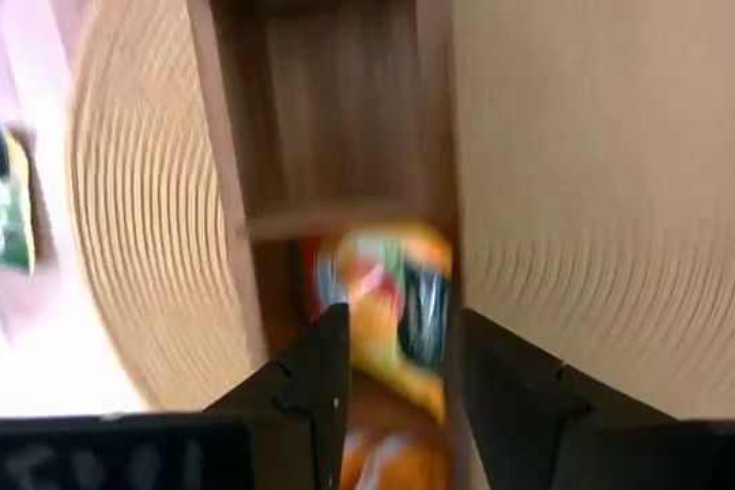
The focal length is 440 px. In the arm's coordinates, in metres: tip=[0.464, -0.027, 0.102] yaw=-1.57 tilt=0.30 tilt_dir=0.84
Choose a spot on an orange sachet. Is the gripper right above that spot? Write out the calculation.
Orange sachet: pixel (391, 306)
Going straight down, the gripper lands at: (422, 294)
Offset right in the image: about -0.011 m
Offset up in the image: about -0.005 m
Image right, in the arm's axes = (cos(yaw), sin(yaw)) = (cos(-1.57), sin(-1.57)) = (0.001, -1.000)
Image up, in the arm's axes = (-sin(yaw), cos(yaw)) = (1.000, 0.001)
Move = offset right * image right + offset up * image up = -0.011 * (0.001, -1.000) + (-0.005) * (1.000, 0.001) = (-0.005, 0.011) m
Target = tip + move = (0.464, -0.027) + (-0.005, 0.011) = (0.459, -0.016) m
Length of the move = sqrt((-0.005)^2 + 0.011^2) = 0.012 m
Lined up (within 0.02 m)? 0.012 < 0.02, so yes
